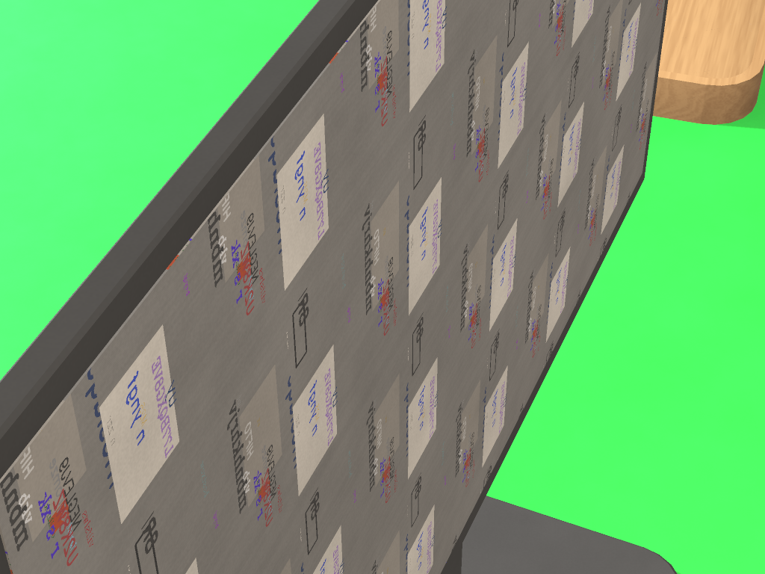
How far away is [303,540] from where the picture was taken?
45.7 centimetres

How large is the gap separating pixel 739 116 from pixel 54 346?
815mm

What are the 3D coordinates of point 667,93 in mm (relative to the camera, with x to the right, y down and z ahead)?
(184, -125, 1037)

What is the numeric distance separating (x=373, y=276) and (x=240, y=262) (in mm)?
96

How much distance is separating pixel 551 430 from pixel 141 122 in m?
0.367

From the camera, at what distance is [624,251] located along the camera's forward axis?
0.956m

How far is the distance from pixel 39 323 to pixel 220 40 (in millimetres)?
293

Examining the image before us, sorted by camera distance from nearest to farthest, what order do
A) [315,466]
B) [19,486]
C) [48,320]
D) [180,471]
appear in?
1. [19,486]
2. [180,471]
3. [315,466]
4. [48,320]

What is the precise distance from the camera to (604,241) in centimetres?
76.6

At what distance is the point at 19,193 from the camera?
999mm

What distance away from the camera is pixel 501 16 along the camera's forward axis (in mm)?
499

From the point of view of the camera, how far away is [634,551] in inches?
30.76

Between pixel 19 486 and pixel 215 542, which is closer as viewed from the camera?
pixel 19 486

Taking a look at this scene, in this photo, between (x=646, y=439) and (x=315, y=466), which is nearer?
(x=315, y=466)

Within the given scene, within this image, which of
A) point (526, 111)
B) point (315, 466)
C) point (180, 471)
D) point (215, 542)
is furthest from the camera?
point (526, 111)

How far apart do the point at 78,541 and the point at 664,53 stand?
2.775ft

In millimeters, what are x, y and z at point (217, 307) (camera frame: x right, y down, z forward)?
(-36, 5, 353)

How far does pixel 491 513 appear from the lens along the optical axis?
0.799 metres

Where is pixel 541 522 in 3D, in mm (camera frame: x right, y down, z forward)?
(79, 116, 795)

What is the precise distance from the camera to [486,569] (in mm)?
774

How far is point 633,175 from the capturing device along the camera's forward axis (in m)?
0.791

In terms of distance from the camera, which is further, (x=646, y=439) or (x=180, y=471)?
(x=646, y=439)

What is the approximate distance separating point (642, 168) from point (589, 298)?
134mm
